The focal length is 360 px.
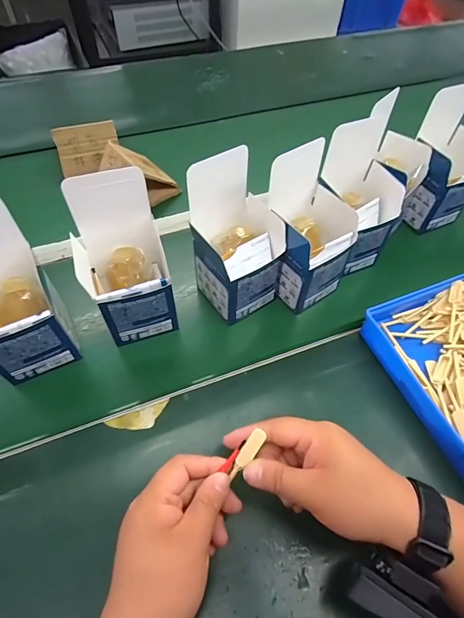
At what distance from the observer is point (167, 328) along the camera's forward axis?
451mm

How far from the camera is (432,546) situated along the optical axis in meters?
0.24

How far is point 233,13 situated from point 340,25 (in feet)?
2.04

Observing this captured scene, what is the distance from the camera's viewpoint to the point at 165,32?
1792 millimetres

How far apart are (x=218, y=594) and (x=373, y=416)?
229mm

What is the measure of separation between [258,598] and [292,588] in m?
0.03

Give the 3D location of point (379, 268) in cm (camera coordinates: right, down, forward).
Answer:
(25.6, -7.0, 62.1)

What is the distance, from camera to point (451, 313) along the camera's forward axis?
0.44 m

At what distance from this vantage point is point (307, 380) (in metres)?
0.41

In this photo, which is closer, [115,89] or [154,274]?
[154,274]

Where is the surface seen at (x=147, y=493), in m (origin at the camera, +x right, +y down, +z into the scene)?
(-0.066, 0.143, 0.277)

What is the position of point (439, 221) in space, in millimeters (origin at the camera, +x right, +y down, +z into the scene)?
(325, -138, 560)

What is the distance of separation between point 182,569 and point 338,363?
0.27m

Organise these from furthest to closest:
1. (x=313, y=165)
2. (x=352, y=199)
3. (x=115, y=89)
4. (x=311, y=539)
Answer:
(x=115, y=89)
(x=352, y=199)
(x=313, y=165)
(x=311, y=539)

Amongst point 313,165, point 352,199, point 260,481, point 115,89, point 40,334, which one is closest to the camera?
point 260,481

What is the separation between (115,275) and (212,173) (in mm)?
158

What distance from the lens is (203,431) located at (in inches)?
15.51

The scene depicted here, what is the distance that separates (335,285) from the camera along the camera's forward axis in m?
0.49

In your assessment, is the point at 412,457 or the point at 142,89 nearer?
the point at 412,457

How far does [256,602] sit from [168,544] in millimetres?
115

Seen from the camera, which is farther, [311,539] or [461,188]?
[461,188]

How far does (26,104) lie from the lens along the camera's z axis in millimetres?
864

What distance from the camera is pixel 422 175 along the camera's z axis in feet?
1.70
